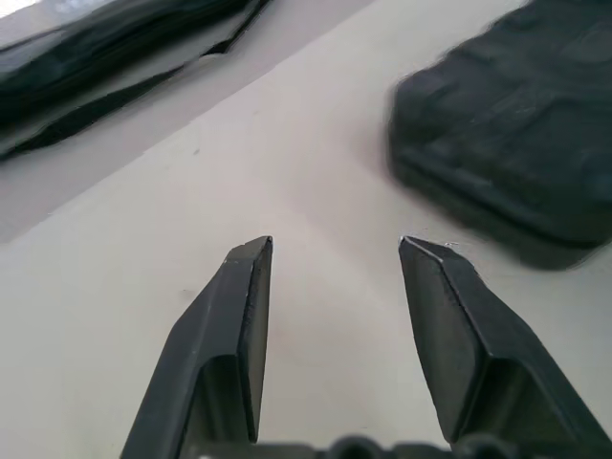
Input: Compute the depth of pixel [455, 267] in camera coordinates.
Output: 0.076 m.
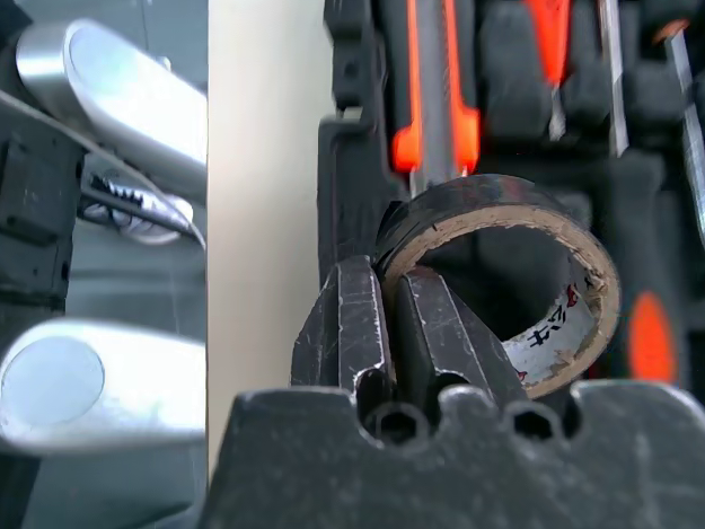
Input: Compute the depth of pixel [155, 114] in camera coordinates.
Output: 0.355 m.
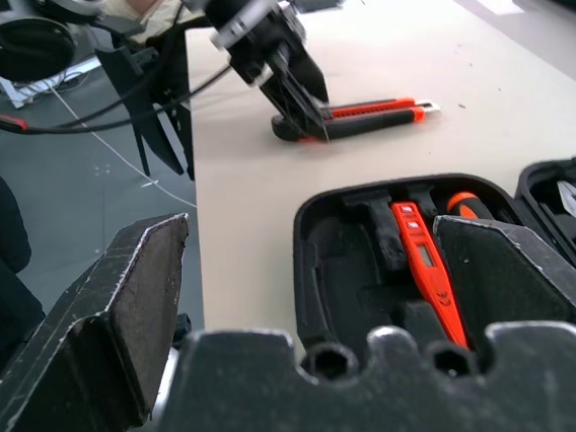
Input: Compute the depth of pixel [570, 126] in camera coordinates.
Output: 0.350 m.
